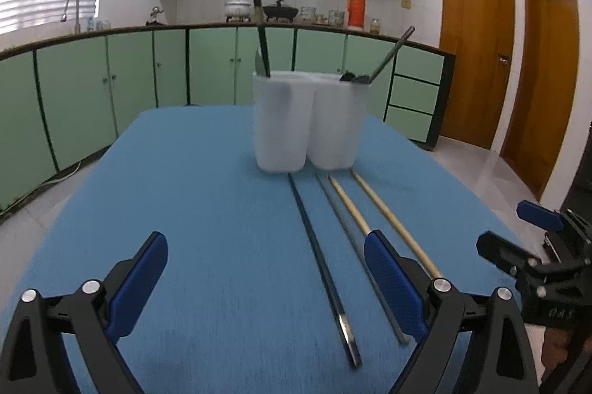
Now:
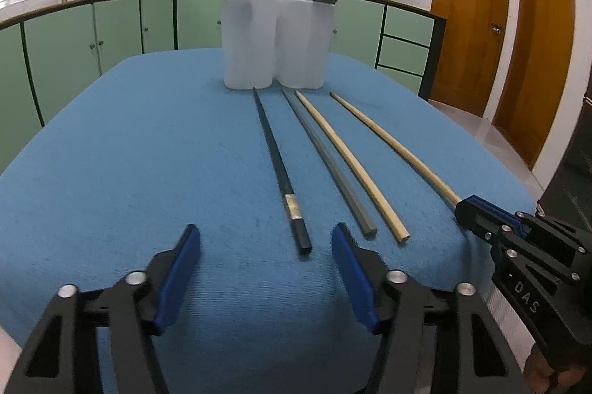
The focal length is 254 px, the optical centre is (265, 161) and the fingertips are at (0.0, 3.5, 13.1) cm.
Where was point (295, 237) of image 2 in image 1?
[348, 355]
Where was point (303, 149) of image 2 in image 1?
[345, 255]
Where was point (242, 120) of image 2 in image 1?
[284, 220]
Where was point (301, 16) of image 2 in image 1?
[338, 99]
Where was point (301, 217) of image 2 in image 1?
[353, 339]
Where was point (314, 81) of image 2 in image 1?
[345, 160]
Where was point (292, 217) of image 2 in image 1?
[346, 339]
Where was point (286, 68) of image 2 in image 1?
[318, 147]
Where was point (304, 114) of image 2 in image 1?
[341, 209]
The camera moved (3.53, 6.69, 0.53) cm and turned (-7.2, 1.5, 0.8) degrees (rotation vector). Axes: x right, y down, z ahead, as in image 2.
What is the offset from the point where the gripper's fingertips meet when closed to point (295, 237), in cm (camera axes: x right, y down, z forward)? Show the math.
Same point in image 1: (348, 355)
Lens distortion: too large to triangulate
Depth ≈ 13.5 cm
Right of the camera ≈ 1.6 cm
Down from the camera ≈ 4.2 cm
Offset = (right, down, depth) - fingertips = (1.6, 4.2, 13.5) - (0.0, 3.5, 13.1) = (1.6, 0.7, 0.4) cm
Between the fingers? yes
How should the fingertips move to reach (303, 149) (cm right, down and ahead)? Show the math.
Same point in image 1: (345, 255)
Lens distortion: too large to triangulate
Depth ≈ 21.2 cm
Right of the camera = (x - centre x) · depth / focal length = (303 - 265) · 21.2 / 254 = 3.2 cm
Down from the camera = (y - centre y) · depth / focal length = (149 - 161) · 21.2 / 254 = -1.0 cm
Offset = (right, down, depth) - fingertips = (3.2, -1.0, 21.2) - (0.0, 3.5, 13.1) = (3.2, -4.5, 8.1) cm
Between the fingers? no
